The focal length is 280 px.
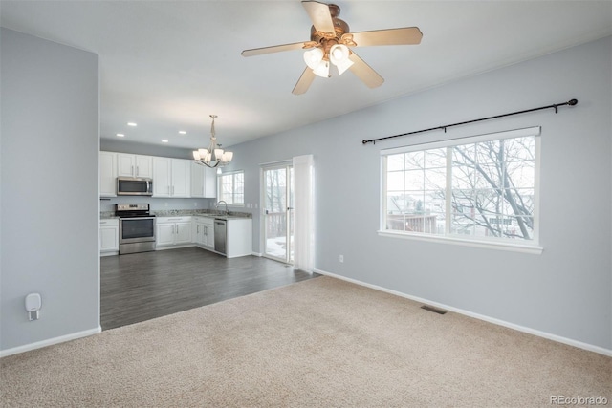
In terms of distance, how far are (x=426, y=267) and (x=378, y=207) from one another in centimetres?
101

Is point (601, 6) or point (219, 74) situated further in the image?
point (219, 74)

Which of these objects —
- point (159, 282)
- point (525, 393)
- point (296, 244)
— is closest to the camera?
point (525, 393)

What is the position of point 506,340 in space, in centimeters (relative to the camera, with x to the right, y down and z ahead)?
(185, 126, 262)

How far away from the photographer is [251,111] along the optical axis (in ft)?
14.4

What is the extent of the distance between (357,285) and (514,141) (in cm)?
269

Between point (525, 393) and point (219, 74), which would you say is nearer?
point (525, 393)

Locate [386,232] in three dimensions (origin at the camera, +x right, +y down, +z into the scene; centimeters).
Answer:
(113, 40, 395)

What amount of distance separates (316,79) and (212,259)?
4401 mm

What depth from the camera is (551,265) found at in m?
2.65

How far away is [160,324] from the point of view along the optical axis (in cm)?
293

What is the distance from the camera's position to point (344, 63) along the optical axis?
1.88 metres

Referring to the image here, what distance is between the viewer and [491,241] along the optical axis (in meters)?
3.04

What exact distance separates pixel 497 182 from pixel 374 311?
6.40 feet

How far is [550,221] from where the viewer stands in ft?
8.73

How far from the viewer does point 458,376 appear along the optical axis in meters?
2.09

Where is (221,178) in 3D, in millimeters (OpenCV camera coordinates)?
(-2381, -726, 7965)

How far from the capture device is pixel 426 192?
3.61m

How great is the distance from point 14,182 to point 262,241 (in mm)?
4356

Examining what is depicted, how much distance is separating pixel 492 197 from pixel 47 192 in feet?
14.2

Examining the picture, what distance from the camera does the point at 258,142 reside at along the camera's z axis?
253 inches

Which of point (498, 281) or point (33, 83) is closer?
point (33, 83)

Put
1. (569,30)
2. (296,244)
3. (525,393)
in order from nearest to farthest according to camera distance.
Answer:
(525,393) → (569,30) → (296,244)
